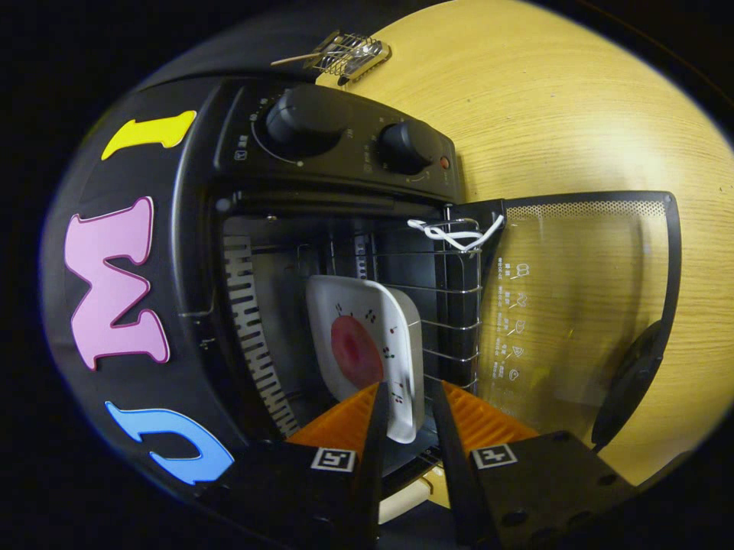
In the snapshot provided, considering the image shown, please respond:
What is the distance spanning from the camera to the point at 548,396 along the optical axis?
140 millimetres

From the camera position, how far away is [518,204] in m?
0.148

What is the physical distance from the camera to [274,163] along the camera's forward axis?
0.285 feet

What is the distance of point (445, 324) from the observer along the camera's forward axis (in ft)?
0.557

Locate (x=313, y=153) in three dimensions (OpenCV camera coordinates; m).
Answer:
(-0.025, -0.059, 0.094)

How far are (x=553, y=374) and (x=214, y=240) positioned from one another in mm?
231

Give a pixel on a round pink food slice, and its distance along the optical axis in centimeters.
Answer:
(356,350), 20.2 centimeters

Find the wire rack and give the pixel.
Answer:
[449, 305]

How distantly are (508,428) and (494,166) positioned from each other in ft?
0.650

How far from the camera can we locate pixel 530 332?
6.01 inches

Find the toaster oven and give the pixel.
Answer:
[313, 228]

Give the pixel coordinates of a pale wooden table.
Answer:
(602, 114)

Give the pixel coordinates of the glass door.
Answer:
(579,305)

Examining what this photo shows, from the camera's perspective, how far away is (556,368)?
5.37 inches

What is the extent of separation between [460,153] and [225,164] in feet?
0.599

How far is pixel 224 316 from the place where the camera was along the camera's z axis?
8.5cm

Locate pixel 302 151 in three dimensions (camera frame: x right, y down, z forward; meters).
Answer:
(-0.029, -0.058, 0.090)

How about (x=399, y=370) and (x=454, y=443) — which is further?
(x=399, y=370)

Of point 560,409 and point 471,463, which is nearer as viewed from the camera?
point 471,463

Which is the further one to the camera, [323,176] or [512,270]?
[512,270]

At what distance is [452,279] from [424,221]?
0.161 feet

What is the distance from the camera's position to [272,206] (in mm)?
96
